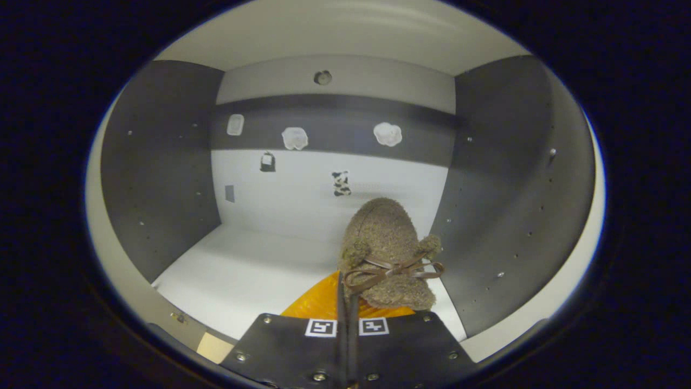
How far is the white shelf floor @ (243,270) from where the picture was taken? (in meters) 0.228
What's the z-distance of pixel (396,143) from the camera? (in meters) 0.281
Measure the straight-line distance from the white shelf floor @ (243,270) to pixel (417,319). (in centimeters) 27.9
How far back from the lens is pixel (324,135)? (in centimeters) 28.3
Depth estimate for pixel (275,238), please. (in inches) 13.2
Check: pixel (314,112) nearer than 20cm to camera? No
